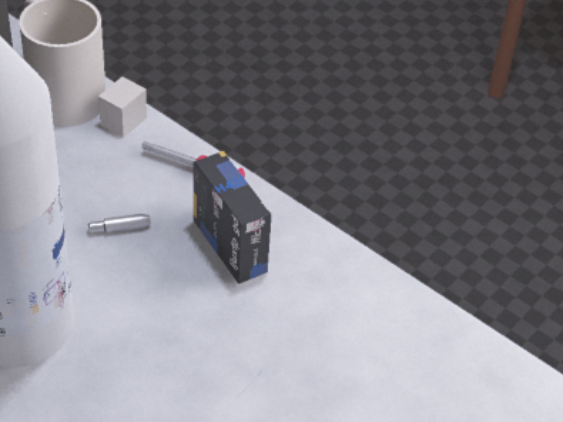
The block at (x=123, y=107) lies at roughly 1.128 metres from the camera.
The camera is separated from the mug at (x=66, y=63) by 1.105 metres.
The box at (x=231, y=217) sits 1.003 metres from the camera.
